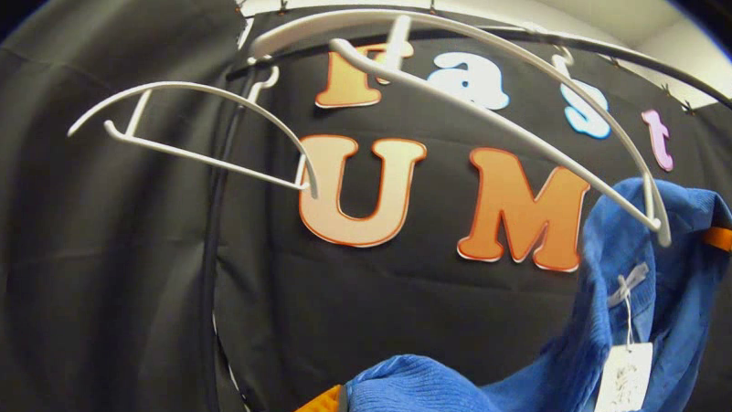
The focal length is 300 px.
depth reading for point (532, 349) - 0.57 meters.
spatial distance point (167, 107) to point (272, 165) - 0.35 meters.
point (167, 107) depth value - 0.57 meters.
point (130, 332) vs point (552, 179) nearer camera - Point (130, 332).
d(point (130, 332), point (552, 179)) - 1.08 meters.
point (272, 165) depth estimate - 0.78 meters.
